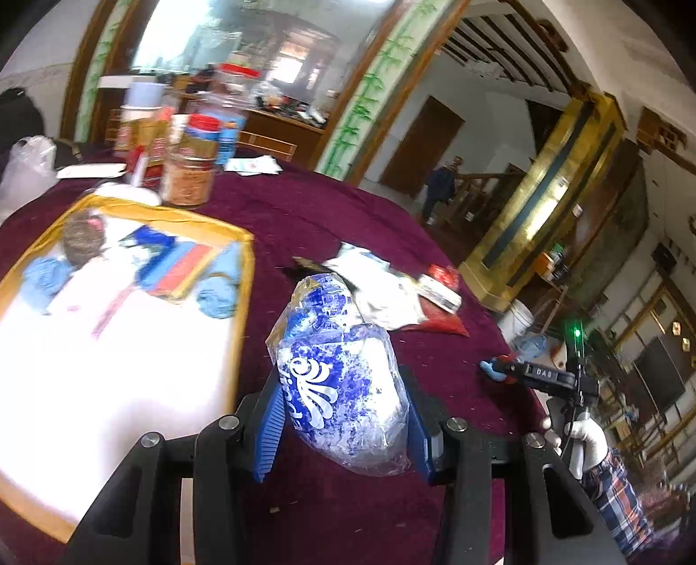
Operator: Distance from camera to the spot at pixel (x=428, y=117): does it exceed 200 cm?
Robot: yes
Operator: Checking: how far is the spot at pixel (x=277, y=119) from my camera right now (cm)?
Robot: 104.2 cm
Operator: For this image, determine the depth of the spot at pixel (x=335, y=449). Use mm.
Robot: 85 mm
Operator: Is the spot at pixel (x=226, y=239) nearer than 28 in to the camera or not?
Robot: yes
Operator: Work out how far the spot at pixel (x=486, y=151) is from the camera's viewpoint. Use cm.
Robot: 440.2 cm
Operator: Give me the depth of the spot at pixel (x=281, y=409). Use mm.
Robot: 93 mm
